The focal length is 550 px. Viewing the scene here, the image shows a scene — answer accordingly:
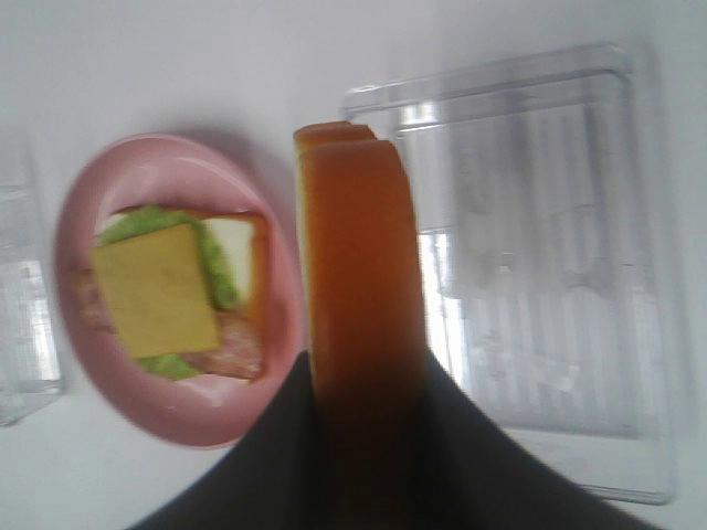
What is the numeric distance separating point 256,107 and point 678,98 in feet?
0.750

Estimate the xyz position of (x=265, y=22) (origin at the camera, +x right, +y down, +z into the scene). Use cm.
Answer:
(-5.3, -13.4, 33.5)

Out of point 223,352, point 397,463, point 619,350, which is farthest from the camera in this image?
point 223,352

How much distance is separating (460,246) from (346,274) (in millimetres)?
228

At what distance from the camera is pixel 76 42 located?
15.55 inches

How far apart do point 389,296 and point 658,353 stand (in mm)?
239

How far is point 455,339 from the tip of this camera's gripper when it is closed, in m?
0.202

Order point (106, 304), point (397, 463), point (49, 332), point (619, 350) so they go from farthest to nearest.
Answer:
point (49, 332)
point (106, 304)
point (619, 350)
point (397, 463)

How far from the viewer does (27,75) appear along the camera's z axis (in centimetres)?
41.9

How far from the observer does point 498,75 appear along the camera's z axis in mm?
288

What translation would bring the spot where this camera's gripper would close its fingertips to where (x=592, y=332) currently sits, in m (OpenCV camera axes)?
(0.121, 0.014, 0.163)

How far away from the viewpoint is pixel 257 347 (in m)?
0.341

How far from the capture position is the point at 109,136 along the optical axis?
39.7cm

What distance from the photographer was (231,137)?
0.356 m

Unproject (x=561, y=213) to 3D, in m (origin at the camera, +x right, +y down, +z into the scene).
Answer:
(0.106, -0.016, 0.283)

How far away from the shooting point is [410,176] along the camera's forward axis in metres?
0.314

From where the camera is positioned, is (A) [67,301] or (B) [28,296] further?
(B) [28,296]

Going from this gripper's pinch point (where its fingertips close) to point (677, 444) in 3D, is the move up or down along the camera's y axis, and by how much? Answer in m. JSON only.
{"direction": "down", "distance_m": 0.067}

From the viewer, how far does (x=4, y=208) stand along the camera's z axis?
0.448 meters

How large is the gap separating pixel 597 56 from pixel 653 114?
0.038 m

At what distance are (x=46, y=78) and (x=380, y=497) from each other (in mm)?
429

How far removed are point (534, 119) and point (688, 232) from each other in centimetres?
9.0

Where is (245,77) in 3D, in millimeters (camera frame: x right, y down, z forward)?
(-67, -104, 346)

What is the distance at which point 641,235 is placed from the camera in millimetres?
270

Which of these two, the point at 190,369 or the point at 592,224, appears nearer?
the point at 592,224

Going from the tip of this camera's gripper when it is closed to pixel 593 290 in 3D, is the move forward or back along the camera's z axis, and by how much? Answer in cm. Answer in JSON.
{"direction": "forward", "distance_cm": 16.1}

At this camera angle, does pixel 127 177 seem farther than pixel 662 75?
Yes
